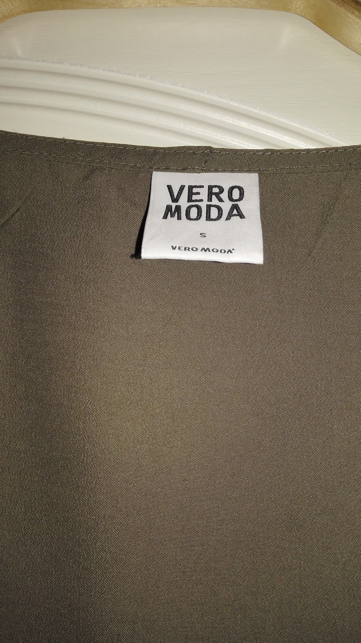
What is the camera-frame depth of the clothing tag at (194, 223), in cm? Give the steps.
Edge pixels: (145, 221), (261, 221)
True size across the view ≈ 4.3 cm
Size in the image = 261 − 145 = 116 px
Focal length ≈ 480 px
Depth = focal length × true size / size in the image = 480 × 4.3 / 116 = 17.8 cm
